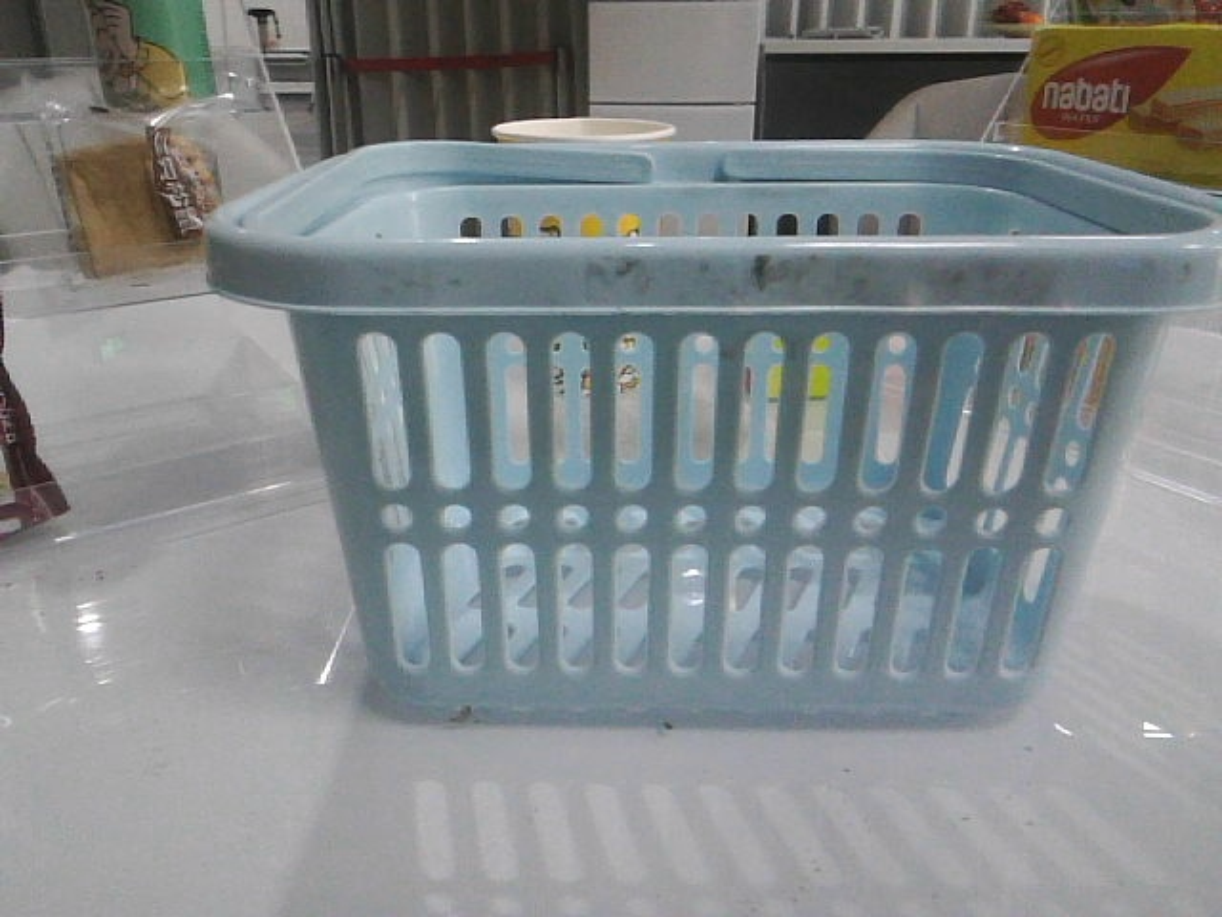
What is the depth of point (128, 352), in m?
0.750
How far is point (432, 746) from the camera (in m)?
0.338
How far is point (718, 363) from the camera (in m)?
0.277
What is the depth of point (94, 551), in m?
0.464
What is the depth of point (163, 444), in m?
0.586
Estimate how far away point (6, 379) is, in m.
0.466
